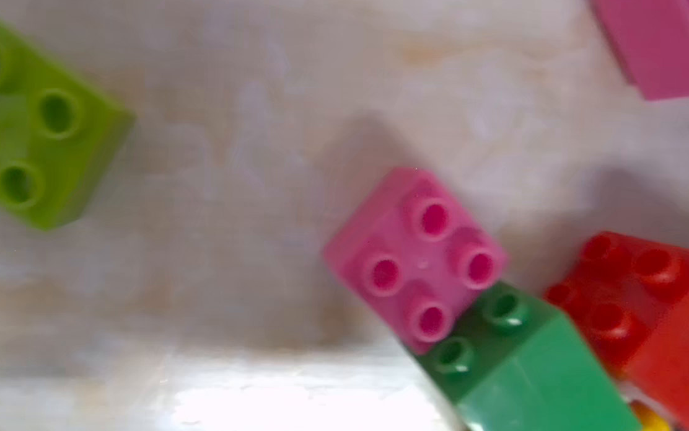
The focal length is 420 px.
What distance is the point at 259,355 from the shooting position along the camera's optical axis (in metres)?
0.12

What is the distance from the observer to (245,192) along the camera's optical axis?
0.11 metres

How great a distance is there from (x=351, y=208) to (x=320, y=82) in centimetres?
3.2

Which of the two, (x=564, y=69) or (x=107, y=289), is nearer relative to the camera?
(x=107, y=289)

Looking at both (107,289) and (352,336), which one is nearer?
(107,289)

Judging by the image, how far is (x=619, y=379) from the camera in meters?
0.11

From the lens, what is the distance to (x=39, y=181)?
0.08 meters

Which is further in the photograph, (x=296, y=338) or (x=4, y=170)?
(x=296, y=338)

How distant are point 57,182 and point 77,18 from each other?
0.132 ft

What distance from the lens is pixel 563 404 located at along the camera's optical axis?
0.11 meters

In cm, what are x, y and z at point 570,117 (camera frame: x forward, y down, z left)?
(13.1, -2.5, -6.0)

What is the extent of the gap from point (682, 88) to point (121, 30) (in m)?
0.14

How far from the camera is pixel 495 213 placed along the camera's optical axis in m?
0.13

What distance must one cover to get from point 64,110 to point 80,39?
27 mm

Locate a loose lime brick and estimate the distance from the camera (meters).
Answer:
[20, 121], 0.076 meters

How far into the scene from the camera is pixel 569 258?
0.452 ft

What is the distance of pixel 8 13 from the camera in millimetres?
89

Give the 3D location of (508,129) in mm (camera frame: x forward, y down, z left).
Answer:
(127, -21, -43)
